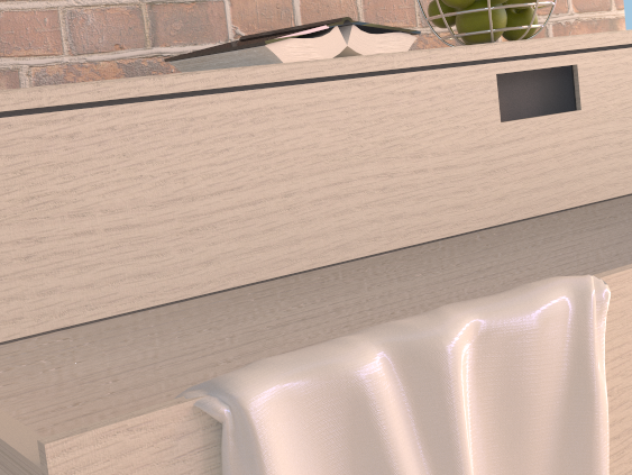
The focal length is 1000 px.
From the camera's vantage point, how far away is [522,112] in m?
0.93

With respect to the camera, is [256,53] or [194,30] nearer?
[256,53]

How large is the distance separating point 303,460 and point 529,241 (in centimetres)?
65

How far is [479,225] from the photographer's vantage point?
869 mm

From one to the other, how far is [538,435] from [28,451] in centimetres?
30

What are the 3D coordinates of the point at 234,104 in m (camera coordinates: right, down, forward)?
(-0.06, -0.10, 0.72)

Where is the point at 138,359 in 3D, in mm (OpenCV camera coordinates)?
(-150, 103, 847)

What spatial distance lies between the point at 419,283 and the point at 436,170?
0.21 metres

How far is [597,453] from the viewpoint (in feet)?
2.05

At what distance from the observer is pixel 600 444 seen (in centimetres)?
62

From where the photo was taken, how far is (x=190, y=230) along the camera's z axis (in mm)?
709

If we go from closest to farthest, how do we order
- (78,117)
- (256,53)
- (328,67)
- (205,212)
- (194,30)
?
(78,117) → (205,212) → (328,67) → (256,53) → (194,30)

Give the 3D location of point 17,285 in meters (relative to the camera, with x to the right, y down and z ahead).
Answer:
(-0.19, 0.03, 0.64)

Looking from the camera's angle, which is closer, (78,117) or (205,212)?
(78,117)

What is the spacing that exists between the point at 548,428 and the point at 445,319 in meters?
0.11

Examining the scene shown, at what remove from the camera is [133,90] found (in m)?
0.68

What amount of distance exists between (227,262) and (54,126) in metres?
0.16

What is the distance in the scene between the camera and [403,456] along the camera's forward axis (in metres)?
0.53

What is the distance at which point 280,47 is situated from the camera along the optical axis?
0.85 m

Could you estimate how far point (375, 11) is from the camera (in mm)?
1361

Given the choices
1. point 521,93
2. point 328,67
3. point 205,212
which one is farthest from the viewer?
point 521,93

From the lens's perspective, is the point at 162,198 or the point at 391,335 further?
the point at 162,198

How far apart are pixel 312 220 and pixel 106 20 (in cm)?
50
